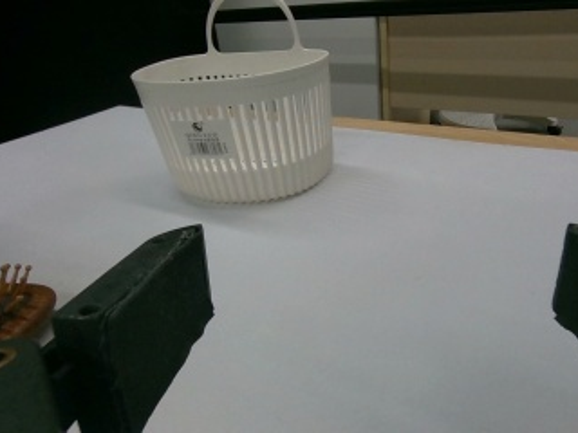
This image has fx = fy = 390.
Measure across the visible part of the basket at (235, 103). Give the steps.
Actual size: about 14.3 cm
Edge pixels: (143, 106), (329, 95)
Size in the image = sqrt((329 - 143)^2 + (106 - 95)^2) = 186 px
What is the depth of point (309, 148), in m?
0.315
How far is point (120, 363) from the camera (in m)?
0.063
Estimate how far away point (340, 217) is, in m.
0.294
